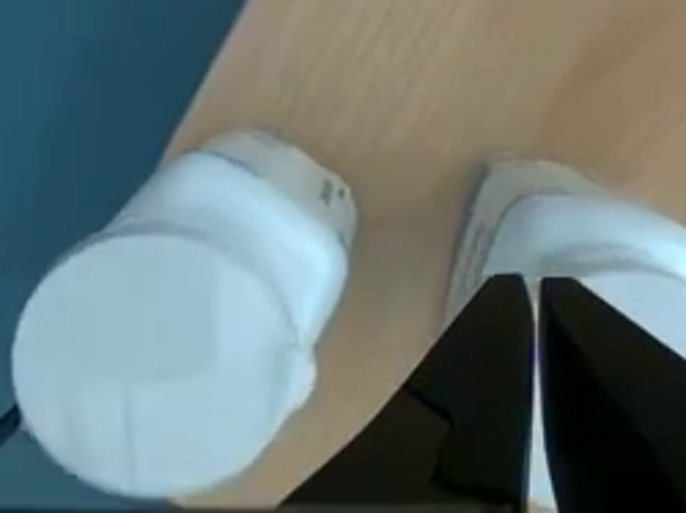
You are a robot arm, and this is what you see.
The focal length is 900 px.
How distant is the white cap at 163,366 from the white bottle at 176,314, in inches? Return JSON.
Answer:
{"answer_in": 0.3}
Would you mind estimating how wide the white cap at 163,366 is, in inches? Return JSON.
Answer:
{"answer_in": 1.4}
